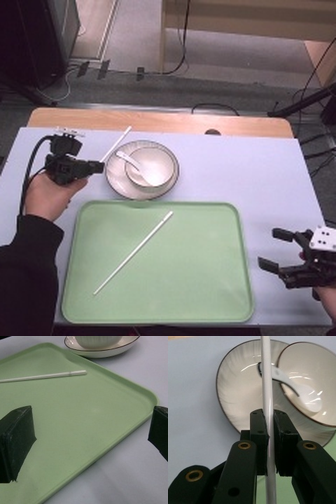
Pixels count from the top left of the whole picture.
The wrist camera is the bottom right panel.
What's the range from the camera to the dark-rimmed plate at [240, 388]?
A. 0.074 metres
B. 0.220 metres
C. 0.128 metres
B

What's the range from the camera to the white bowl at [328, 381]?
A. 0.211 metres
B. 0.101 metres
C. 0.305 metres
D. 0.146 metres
A

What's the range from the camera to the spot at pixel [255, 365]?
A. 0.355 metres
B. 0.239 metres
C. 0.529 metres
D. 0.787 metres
B

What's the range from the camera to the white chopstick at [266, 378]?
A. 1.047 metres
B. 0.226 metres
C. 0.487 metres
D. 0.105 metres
D

